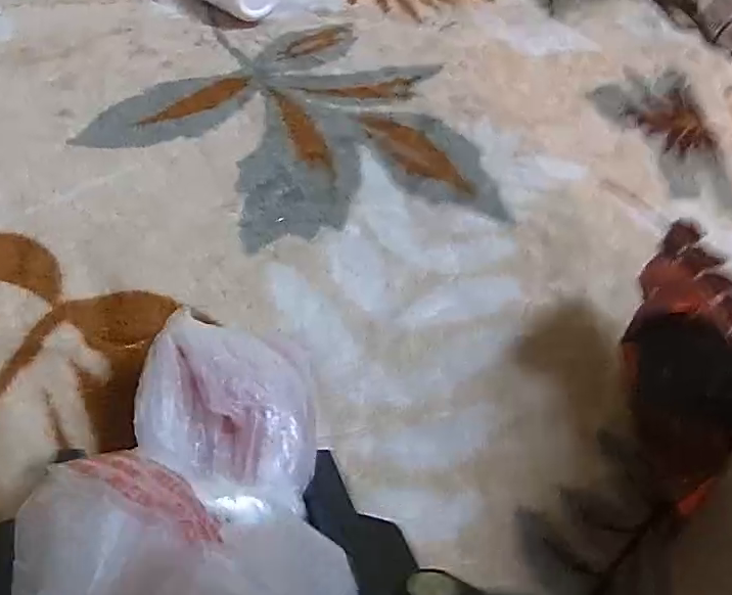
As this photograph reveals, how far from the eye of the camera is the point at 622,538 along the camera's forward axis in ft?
0.488

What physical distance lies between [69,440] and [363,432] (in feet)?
0.218

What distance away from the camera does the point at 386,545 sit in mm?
93

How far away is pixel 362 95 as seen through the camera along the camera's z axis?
0.251 m

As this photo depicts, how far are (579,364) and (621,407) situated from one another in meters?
0.019

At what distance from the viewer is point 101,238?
158 millimetres

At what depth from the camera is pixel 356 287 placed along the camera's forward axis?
17.7cm

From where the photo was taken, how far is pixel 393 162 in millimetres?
226

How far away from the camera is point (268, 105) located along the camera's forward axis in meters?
0.224

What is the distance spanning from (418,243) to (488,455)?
7.4 centimetres

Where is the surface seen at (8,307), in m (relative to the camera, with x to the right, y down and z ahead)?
(-0.084, 0.002, 0.133)

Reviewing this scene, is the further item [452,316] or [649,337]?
[452,316]

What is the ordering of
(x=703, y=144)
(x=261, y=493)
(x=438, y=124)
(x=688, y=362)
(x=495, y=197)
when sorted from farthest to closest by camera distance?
(x=703, y=144), (x=438, y=124), (x=495, y=197), (x=688, y=362), (x=261, y=493)

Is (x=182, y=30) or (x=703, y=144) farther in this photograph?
(x=703, y=144)

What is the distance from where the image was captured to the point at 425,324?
0.176 m

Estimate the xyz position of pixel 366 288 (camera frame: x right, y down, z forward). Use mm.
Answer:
(0, -2, 178)

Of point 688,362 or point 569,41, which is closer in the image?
point 688,362

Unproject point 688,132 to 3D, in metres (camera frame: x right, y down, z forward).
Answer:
(0.215, -0.102, 0.360)

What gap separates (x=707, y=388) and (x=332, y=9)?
25.3 centimetres

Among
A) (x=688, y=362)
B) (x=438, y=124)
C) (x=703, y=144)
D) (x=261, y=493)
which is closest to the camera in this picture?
(x=261, y=493)

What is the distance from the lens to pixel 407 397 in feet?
0.513

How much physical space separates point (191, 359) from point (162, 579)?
4.5cm

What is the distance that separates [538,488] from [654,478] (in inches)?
1.68
